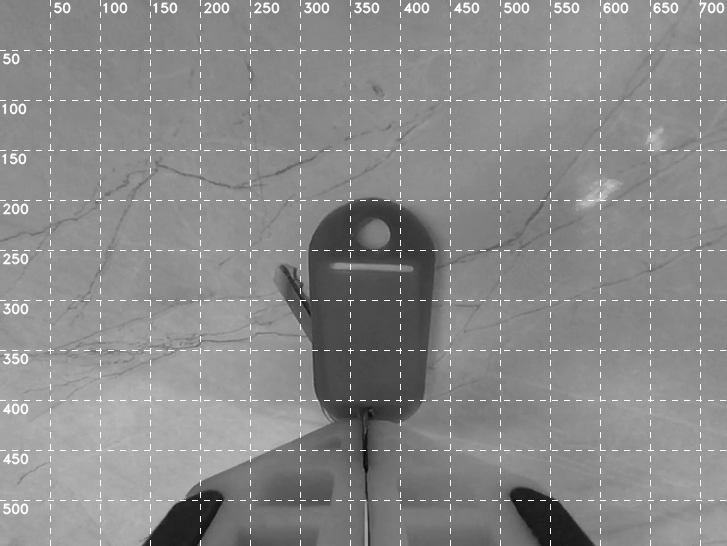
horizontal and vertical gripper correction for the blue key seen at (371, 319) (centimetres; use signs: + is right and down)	[0.1, -2.9]
